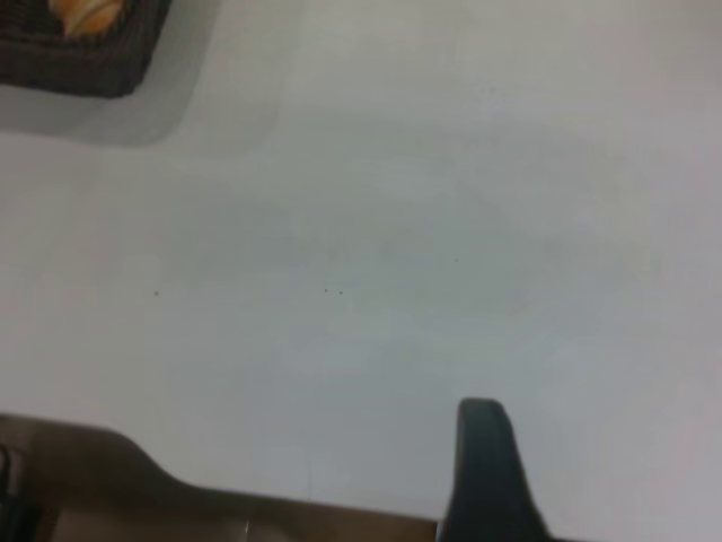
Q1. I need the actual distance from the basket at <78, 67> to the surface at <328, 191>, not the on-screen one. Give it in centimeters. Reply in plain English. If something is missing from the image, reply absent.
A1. Just about 17.4cm.

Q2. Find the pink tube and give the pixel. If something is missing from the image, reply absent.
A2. absent

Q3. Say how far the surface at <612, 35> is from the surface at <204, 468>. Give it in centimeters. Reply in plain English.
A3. approx 42.5cm

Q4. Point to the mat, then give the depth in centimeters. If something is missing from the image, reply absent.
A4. absent

